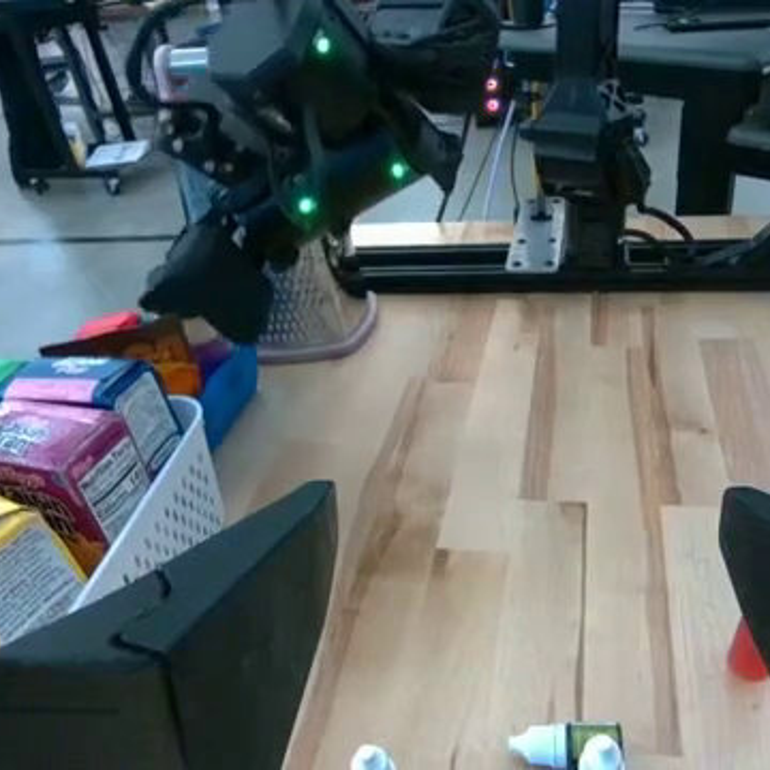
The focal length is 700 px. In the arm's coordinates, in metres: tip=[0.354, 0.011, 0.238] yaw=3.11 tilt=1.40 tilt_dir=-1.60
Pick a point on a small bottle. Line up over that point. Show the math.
Small bottle: pixel (559, 738)
Spot straight below the gripper: below the picture
Gap right in the picture ≈ 0.016 m
Gap up in the picture ≈ 0.099 m
Picture right, in the arm's axes = (cos(yaw), sin(yaw)) = (cos(3.11), sin(3.11)) = (-1.000, 0.032)
Picture up, in the arm's axes = (-sin(yaw), cos(yaw)) = (-0.032, -1.000)
Move = gap right * picture right + gap up * picture up = 0.016 * (-1.000, 0.032) + 0.099 * (-0.032, -1.000) = (-0.019, -0.098) m
Target = tip + move = (0.354, 0.011) + (-0.019, -0.098) = (0.335, -0.087) m
Distance to move = sqrt((-0.019)^2 + (-0.098)^2) = 0.100 m
Lined up before moving (within 0.02 m)? 0.100 >= 0.02, so no
